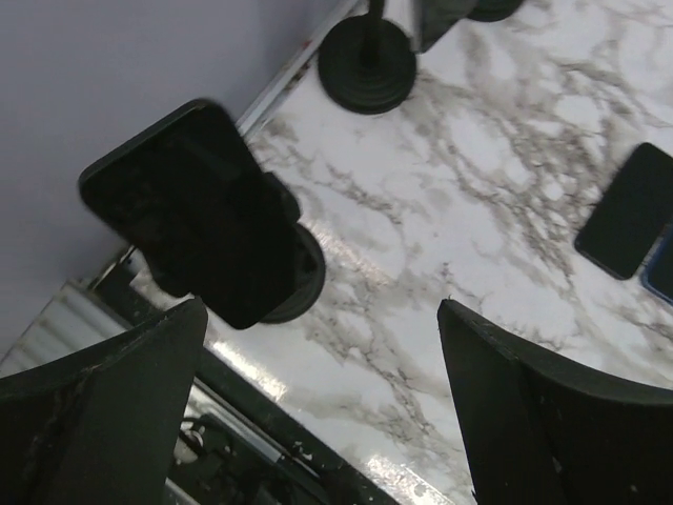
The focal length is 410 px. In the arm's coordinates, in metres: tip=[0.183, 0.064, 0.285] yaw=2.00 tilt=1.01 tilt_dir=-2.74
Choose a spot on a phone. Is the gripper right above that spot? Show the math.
Phone: at (632, 215)
Spot straight below the gripper: (324, 312)
Offset right in the picture ≈ 0.330 m
Offset up in the picture ≈ 0.100 m
Picture right, in the arm's axes = (cos(yaw), sin(yaw)) = (cos(2.00), sin(2.00)) = (-0.416, 0.909)
Picture up, in the arm's axes = (-sin(yaw), cos(yaw)) = (-0.909, -0.416)
Move = offset right × picture right + offset up × picture up = 0.330 × (-0.416, 0.909) + 0.100 × (-0.909, -0.416) = (-0.228, 0.258) m
Goal = tip + move = (0.183, 0.064) + (-0.228, 0.258) = (-0.045, 0.322) m
Length of the move = √((-0.228)² + 0.258²) = 0.344 m
Lined up (within 0.02 m)? 0.344 ≥ 0.02, so no
